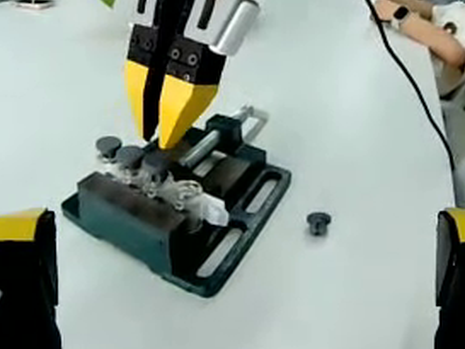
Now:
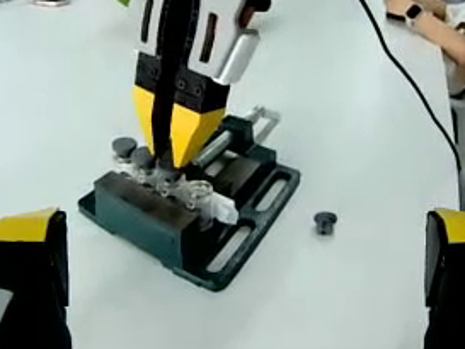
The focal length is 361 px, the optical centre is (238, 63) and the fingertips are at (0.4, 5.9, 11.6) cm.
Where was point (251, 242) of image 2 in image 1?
[242, 245]
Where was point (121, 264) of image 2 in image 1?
[108, 269]
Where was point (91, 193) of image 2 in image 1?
[74, 195]
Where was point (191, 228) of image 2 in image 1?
[180, 231]
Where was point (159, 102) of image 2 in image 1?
[152, 76]
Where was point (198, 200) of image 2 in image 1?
[186, 200]
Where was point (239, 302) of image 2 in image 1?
[231, 307]
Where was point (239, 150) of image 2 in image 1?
[227, 150]
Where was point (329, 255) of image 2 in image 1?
[324, 257]
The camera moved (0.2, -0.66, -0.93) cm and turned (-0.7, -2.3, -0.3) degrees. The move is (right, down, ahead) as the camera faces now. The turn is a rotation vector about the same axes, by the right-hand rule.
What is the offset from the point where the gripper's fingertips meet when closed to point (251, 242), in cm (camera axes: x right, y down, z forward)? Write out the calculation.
In image 1: (242, 245)
Lens distortion: too large to triangulate
Depth by eye ~ 24.8 cm
Right of the camera ~ 1.0 cm
Down from the camera ~ 13.5 cm
Offset = (right, down, depth) - fingertips = (1.0, 13.5, 24.8) - (0.4, 5.9, 11.6) = (0.6, 7.6, 13.2) cm
Between the fingers? no
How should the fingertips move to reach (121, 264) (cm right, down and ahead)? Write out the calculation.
In image 1: (108, 269)
Lens distortion: too large to triangulate
Depth by eye ~ 22.2 cm
Right of the camera ~ -8.4 cm
Down from the camera ~ 14.6 cm
Offset = (right, down, depth) - fingertips = (-8.4, 14.6, 22.2) - (0.4, 5.9, 11.6) = (-8.8, 8.7, 10.6) cm
Between the fingers? no
